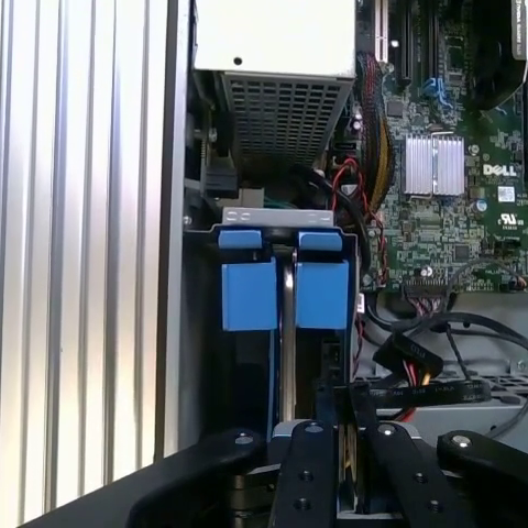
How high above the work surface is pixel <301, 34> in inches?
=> 6.2 inches
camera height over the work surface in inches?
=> 12.6 inches
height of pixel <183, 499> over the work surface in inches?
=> 8.9 inches
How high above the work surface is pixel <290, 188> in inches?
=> 0.8 inches
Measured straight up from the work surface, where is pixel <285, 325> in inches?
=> 5.6 inches
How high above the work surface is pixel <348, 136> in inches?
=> 0.7 inches
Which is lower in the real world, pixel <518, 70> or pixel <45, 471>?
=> pixel <45, 471>
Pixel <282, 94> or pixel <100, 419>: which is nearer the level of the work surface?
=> pixel <100, 419>
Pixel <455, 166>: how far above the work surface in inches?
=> 0.8 inches
